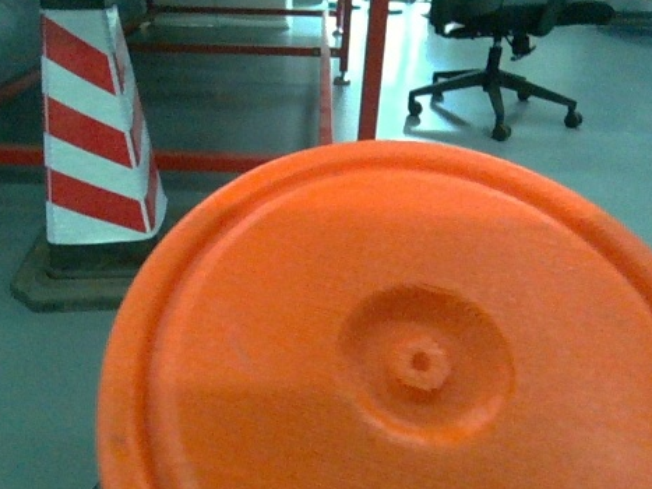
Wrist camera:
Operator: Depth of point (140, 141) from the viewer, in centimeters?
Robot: 108
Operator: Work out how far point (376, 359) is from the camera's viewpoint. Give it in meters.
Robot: 0.07
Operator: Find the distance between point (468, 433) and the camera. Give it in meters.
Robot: 0.07
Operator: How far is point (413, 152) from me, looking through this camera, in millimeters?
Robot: 79
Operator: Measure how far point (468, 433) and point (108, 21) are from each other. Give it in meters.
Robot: 1.05
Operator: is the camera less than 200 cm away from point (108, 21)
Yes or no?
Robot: yes
